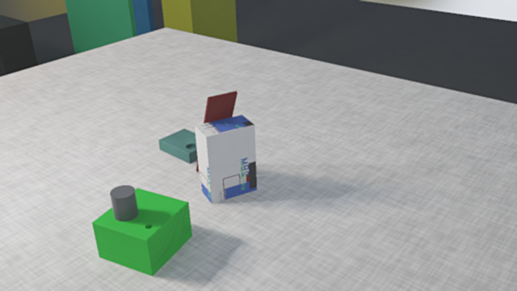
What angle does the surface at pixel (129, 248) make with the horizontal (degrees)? 90 degrees.
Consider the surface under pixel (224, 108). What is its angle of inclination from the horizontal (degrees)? 64 degrees.
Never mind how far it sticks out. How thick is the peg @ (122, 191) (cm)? 3.2 cm.
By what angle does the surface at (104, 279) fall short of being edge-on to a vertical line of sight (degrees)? 90 degrees.
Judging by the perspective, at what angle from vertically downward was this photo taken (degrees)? 62 degrees.
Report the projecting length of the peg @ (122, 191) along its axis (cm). 3.6 cm.
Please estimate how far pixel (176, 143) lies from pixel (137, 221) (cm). 29.1 cm.
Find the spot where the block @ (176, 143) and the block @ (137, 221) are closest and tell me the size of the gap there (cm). 17.3 cm.
